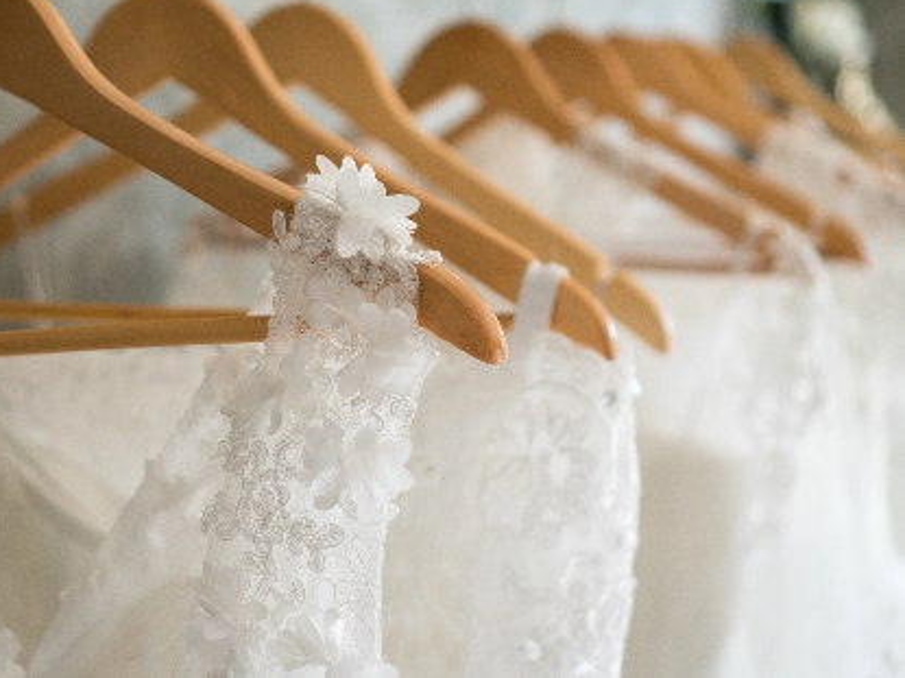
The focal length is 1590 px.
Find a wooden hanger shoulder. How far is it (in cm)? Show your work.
Pixel: (395, 125)
Endpoints: (264, 16), (666, 343)
Apparent size = sqrt((666 - 264)**2 + (343 - 16)**2) = 518 px
Actual size ~ 26.4 cm
Distance from the camera = focal length * actual size / apparent size = 1590 * 26.4 / 518 = 81.0 cm
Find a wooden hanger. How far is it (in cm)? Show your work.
Pixel: (288, 129)
Endpoints: (114, 7), (611, 339)
Apparent size = sqrt((611 - 114)**2 + (339 - 7)**2) = 598 px
Actual size ~ 26.9 cm
Distance from the camera = focal length * actual size / apparent size = 1590 * 26.9 / 598 = 71.5 cm
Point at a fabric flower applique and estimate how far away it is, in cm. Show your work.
Pixel: (363, 210)
Endpoints: (317, 158), (402, 247)
Apparent size = sqrt((402 - 317)**2 + (247 - 158)**2) = 123 px
Actual size ~ 4.6 cm
Distance from the camera = focal length * actual size / apparent size = 1590 * 4.6 / 123 = 59.5 cm
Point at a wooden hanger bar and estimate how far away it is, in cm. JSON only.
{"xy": [46, 310], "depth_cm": 79.1}
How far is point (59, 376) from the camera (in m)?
0.83
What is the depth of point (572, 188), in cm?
95.8
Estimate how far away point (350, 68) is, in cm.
81.7
